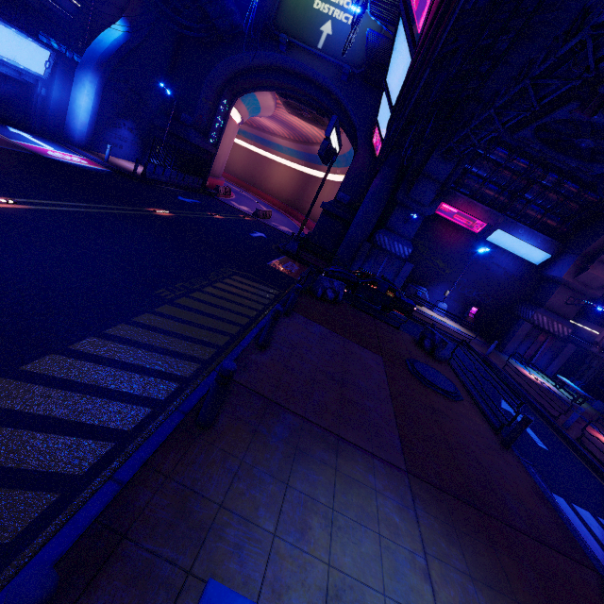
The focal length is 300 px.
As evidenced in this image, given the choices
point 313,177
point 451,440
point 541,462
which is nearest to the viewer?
point 451,440

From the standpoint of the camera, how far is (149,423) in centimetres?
425

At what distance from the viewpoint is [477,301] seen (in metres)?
25.4

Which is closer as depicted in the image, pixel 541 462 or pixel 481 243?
pixel 541 462

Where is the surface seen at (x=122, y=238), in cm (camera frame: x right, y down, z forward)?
(-586, -208, 984)

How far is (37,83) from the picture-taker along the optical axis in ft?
59.0

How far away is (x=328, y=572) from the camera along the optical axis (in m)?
3.37

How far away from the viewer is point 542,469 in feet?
27.9

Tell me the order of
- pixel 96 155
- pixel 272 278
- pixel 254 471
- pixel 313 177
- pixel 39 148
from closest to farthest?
pixel 254 471 → pixel 272 278 → pixel 39 148 → pixel 96 155 → pixel 313 177

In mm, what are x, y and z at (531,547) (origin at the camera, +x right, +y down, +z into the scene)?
(3944, 4220, 5184)

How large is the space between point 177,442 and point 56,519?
4.33ft

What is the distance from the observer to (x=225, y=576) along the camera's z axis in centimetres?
292

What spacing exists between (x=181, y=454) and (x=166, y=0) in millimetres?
26985

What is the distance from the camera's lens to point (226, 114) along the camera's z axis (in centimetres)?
2844

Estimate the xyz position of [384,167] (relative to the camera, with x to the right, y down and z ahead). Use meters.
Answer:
(6.17, -10.04, 22.55)

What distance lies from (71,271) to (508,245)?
27.5 m

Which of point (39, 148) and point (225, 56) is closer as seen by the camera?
point (39, 148)

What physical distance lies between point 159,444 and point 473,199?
2569cm

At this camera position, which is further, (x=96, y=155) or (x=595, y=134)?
(x=96, y=155)

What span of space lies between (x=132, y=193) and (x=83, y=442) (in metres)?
15.6

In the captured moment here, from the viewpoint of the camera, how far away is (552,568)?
496cm

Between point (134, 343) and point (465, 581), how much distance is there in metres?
6.25

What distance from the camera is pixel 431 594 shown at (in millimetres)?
3674
